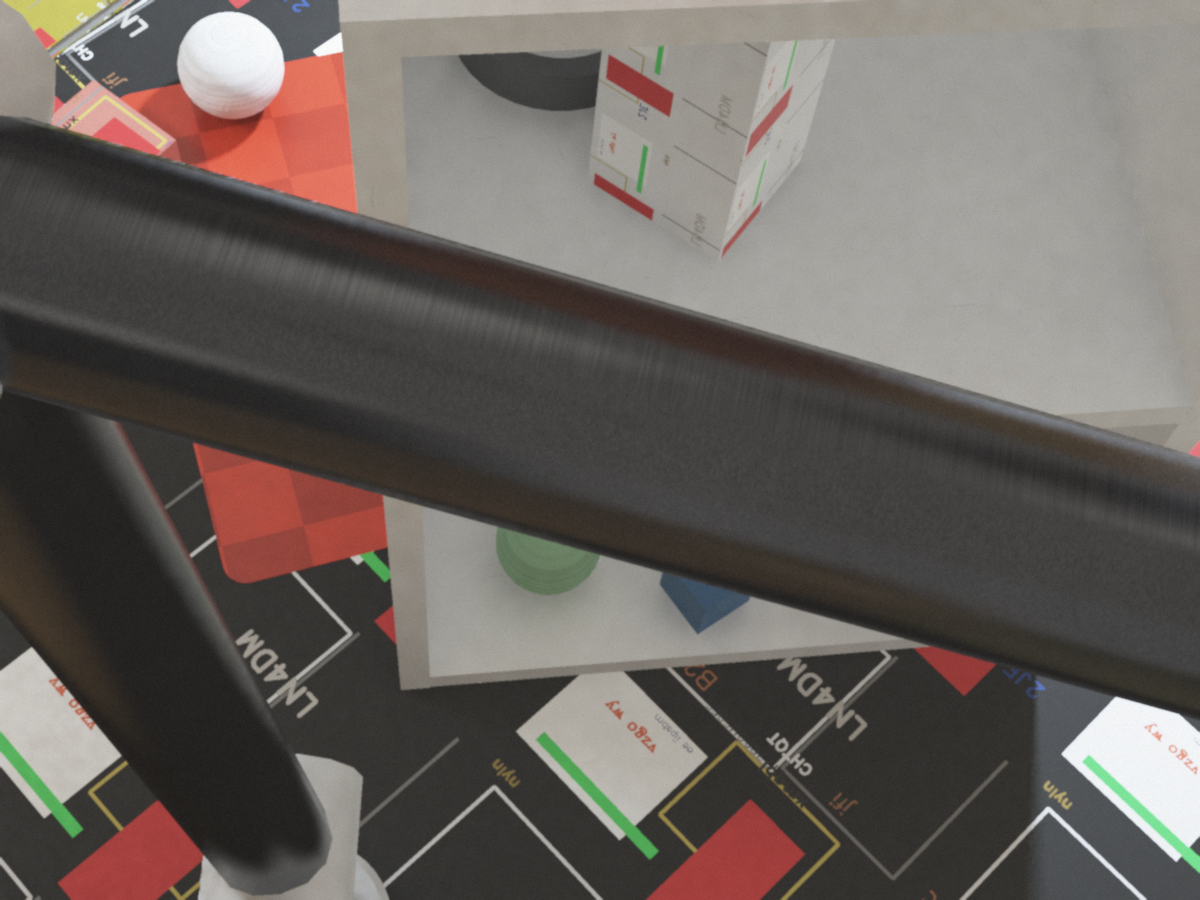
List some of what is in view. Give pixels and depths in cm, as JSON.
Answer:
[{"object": "ball", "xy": [230, 65], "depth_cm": 107.1}]

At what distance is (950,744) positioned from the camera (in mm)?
975

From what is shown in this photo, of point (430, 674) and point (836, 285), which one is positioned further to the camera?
point (430, 674)

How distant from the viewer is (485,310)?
1.027ft

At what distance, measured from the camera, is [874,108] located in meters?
0.81

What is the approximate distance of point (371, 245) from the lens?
316mm

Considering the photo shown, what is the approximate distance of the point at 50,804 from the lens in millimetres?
927

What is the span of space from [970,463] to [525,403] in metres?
0.08

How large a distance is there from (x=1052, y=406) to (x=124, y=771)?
0.51 metres

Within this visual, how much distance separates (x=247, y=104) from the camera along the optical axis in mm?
1088

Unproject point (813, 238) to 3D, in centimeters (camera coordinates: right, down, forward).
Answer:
(9.2, -9.1, 77.6)

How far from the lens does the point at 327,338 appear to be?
307 mm

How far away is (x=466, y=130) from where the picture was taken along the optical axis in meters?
0.79

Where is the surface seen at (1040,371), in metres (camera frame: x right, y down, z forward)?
(0.185, -0.033, 0.754)

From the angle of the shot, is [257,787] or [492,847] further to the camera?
[492,847]

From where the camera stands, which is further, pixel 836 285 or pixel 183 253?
pixel 836 285

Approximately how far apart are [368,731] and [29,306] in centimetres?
67.4

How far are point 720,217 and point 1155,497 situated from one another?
430mm
